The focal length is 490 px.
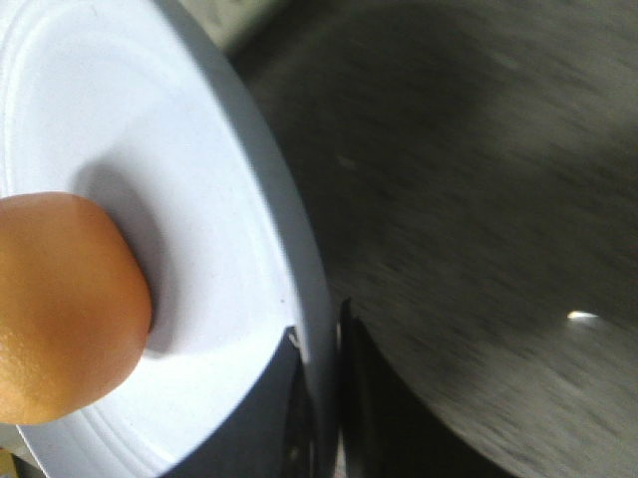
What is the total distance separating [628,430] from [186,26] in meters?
0.15

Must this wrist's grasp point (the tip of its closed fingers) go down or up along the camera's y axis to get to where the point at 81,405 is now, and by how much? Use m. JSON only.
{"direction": "down", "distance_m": 0.024}

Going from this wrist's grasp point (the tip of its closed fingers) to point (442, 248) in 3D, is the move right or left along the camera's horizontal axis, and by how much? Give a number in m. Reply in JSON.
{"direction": "right", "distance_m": 0.040}

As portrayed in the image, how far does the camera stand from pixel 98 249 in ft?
0.51

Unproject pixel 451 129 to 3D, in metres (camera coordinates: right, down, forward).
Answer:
(0.044, -0.032, 0.160)

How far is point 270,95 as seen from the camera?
0.20 meters

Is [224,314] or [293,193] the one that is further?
[224,314]

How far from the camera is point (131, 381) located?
19.8cm

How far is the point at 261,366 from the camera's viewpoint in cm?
14.0

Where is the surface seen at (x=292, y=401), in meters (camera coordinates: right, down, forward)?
(-0.004, 0.029, 0.081)

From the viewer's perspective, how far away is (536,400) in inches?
6.05

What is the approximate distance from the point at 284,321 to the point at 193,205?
0.144 feet

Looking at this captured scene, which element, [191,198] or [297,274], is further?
[191,198]

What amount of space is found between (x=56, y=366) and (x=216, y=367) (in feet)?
0.15

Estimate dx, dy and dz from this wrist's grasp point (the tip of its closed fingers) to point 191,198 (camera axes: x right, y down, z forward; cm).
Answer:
(-3.9, -4.0, 2.7)

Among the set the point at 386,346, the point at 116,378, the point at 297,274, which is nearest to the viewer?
the point at 297,274

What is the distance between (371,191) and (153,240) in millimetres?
79

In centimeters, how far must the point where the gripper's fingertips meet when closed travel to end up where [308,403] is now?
3.3

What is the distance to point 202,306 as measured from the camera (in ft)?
0.51

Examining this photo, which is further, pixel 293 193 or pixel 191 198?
pixel 191 198

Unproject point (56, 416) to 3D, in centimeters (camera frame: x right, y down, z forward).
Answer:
(-7.8, 5.7, 14.9)

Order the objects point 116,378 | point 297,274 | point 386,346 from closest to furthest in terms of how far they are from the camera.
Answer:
point 297,274 → point 116,378 → point 386,346

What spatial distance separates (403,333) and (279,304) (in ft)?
0.23

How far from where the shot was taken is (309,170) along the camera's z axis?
19.8 centimetres

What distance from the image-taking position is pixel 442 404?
6.94 inches

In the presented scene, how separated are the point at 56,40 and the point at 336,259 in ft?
0.41

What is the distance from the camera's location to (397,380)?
0.287 ft
